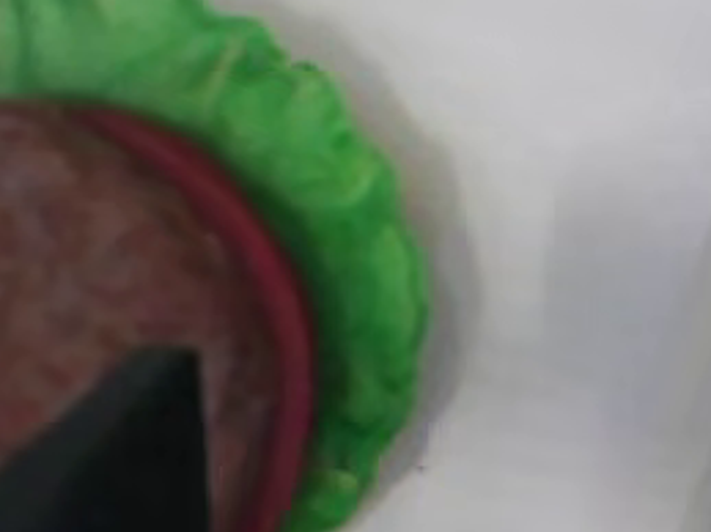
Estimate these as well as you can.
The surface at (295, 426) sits 0.208 meters from the camera.
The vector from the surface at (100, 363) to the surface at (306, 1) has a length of 0.073 meters.
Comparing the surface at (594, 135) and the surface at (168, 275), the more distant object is the surface at (594, 135).
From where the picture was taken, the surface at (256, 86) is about 0.209 meters away.
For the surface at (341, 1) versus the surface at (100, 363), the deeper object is the surface at (341, 1).
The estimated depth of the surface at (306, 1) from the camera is 0.226 meters.
